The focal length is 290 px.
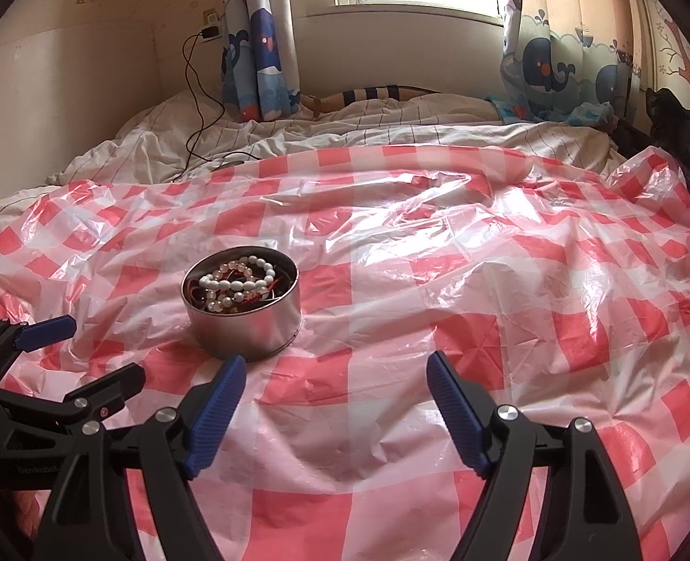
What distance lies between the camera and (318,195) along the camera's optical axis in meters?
0.367

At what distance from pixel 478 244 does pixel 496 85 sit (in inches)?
36.67

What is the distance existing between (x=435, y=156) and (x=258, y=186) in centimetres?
29.4

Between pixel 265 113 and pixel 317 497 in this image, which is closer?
pixel 317 497

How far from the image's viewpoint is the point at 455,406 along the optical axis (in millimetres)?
89

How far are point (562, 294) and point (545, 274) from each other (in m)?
0.025

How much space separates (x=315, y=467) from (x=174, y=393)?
0.113m

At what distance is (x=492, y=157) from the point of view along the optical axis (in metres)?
0.420

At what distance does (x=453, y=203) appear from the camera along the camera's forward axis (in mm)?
373

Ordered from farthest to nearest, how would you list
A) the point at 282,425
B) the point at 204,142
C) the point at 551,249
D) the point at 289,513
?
1. the point at 204,142
2. the point at 551,249
3. the point at 282,425
4. the point at 289,513

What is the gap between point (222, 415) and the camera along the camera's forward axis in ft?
0.287

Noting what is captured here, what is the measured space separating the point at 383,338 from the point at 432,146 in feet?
1.241

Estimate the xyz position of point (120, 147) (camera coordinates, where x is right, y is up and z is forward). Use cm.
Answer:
(-53.8, 32.4, 47.2)

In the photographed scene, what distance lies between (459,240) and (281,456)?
0.877 feet

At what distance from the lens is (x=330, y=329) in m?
0.218

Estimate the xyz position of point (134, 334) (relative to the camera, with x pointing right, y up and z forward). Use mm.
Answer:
(-201, -51, 216)

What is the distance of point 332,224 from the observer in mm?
337

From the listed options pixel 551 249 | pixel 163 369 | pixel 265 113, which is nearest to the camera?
pixel 163 369

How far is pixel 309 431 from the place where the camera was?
148 millimetres

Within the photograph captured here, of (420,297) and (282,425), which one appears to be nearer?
(282,425)

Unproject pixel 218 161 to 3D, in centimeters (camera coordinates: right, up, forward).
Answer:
(-30.0, 28.6, 59.2)

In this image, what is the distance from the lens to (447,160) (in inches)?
16.73

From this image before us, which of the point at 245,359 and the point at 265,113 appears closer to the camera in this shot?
the point at 245,359
